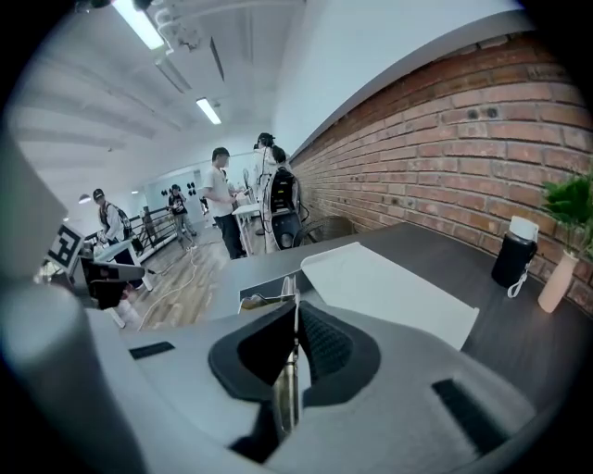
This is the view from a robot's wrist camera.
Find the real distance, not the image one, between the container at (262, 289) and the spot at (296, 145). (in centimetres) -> 187.0 centimetres
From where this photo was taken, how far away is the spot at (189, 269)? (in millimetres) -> 1795 millimetres
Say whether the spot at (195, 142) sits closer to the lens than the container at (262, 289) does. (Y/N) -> N
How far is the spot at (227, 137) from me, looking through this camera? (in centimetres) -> 350.4 centimetres
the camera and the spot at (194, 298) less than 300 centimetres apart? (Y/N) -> Y
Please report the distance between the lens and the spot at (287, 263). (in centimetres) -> 39.1 centimetres
